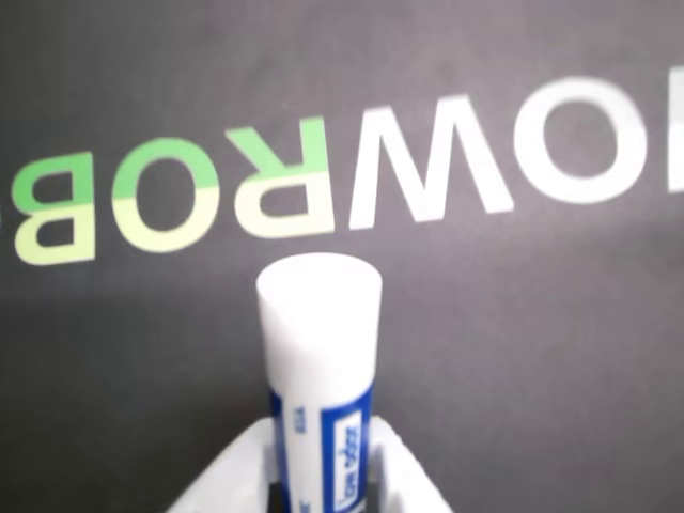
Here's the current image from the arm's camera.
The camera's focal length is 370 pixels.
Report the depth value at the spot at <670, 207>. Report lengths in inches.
About 4.4 in

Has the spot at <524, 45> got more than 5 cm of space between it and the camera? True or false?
True

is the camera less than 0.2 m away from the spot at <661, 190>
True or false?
True

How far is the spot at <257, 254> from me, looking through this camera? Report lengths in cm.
About 12.5 cm

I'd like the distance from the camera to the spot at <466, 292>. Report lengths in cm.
About 11.7 cm

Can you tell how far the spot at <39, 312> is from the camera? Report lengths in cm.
About 13.3 cm

